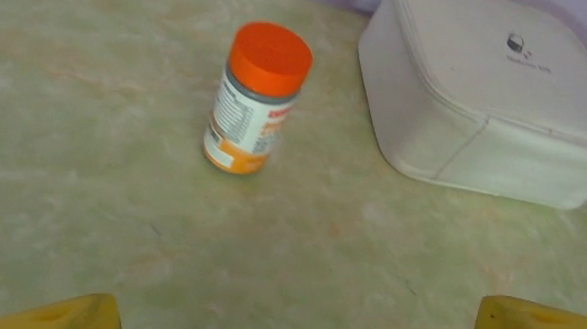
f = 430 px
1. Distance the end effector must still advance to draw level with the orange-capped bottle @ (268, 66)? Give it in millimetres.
approximately 184 millimetres
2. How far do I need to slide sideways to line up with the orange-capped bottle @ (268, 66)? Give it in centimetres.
left: 2 centimetres
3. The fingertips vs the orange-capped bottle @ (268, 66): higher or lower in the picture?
lower
